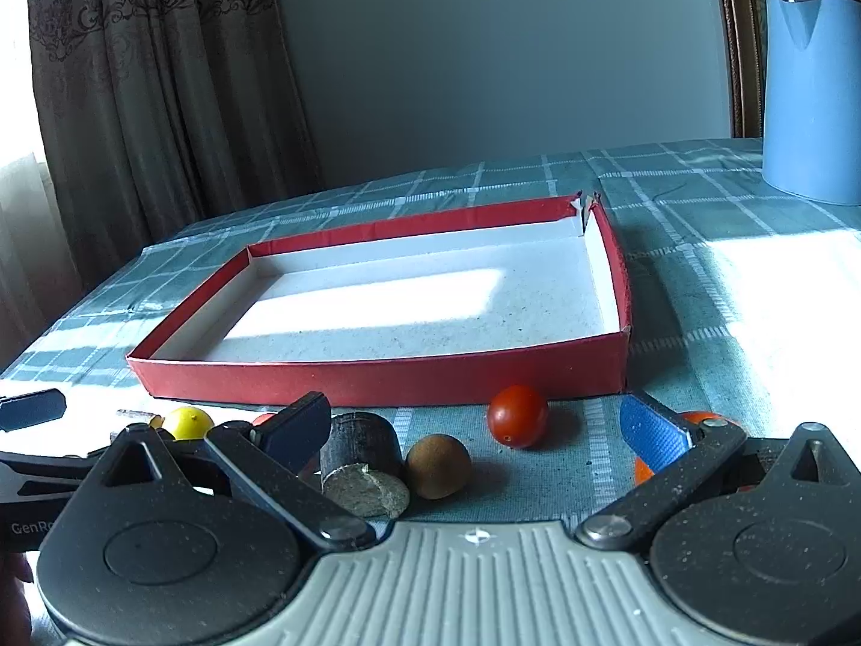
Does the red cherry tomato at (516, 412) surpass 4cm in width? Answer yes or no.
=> No.
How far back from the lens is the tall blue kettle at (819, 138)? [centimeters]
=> 33.8cm.
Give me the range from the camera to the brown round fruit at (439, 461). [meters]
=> 0.160m.
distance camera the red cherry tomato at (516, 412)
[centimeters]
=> 17.8cm.
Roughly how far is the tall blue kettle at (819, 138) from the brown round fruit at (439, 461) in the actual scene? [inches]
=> 18.0in.
